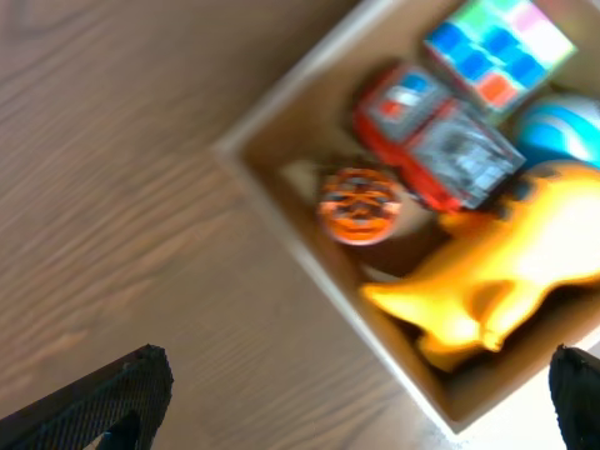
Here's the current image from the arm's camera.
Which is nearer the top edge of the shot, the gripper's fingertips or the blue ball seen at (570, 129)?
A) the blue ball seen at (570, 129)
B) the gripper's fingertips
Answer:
A
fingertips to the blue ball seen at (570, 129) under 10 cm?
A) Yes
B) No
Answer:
B
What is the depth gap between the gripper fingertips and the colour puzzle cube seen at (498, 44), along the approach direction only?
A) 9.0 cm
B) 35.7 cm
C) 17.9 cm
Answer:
C
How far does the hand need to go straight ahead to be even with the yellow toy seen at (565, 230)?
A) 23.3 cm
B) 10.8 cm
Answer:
B
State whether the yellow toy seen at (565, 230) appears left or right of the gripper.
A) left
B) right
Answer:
B
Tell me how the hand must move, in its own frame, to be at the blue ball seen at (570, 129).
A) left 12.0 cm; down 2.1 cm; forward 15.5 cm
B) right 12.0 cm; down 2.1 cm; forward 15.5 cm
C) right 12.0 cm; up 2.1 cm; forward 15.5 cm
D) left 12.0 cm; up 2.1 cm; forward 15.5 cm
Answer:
C
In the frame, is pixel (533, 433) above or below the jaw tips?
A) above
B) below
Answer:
B
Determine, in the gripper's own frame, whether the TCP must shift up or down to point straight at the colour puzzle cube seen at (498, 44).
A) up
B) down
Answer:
A
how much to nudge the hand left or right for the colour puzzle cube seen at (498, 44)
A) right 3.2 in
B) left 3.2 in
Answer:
A
